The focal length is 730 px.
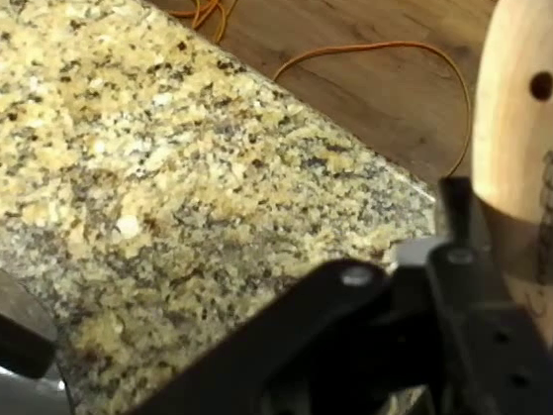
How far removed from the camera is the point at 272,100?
48.3 cm

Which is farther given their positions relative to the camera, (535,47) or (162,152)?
(162,152)

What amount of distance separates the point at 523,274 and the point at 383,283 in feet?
0.152

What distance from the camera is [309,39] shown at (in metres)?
1.576

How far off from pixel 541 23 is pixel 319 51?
1.454 m

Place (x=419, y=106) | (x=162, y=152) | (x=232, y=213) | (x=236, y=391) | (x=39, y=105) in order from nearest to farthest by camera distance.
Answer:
(x=236, y=391) < (x=232, y=213) < (x=162, y=152) < (x=39, y=105) < (x=419, y=106)

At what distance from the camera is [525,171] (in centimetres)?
14.2

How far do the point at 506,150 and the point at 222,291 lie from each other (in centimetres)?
30.6

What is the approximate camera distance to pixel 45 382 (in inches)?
14.32

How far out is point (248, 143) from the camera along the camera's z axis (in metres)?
0.473

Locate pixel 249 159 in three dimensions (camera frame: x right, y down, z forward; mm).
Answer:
(-16, -30, 467)

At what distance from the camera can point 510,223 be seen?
0.147m

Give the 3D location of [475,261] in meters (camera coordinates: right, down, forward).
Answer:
(0.034, 0.010, 0.123)

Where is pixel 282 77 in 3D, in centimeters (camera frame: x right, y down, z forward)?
(1.4, -27.6, 154.5)

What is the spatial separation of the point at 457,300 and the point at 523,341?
0.053 ft

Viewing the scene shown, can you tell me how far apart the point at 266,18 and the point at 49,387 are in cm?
135.9

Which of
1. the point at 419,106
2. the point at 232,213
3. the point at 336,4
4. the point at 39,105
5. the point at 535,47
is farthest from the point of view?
the point at 336,4

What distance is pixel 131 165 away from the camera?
484 millimetres

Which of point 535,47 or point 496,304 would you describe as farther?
point 535,47

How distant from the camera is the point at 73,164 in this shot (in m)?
0.494

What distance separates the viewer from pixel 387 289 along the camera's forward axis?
12.0cm

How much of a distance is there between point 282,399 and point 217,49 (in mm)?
441

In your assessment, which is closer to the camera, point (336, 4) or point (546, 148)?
point (546, 148)
